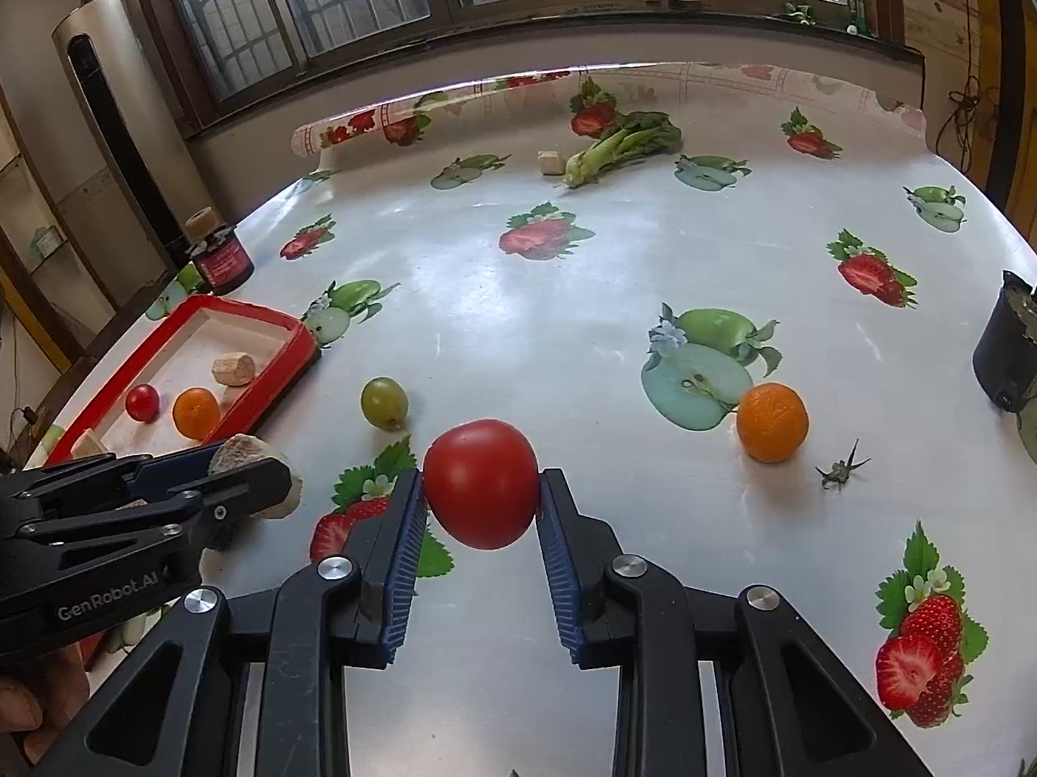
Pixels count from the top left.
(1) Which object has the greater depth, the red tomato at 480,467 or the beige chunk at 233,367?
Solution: The beige chunk
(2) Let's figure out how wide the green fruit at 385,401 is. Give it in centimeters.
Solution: About 2.6 cm
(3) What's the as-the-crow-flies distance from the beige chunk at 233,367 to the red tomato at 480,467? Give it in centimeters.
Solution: About 25.0 cm
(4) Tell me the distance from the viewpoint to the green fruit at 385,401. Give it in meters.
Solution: About 0.237 m
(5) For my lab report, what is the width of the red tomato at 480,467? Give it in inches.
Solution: About 1.2 in
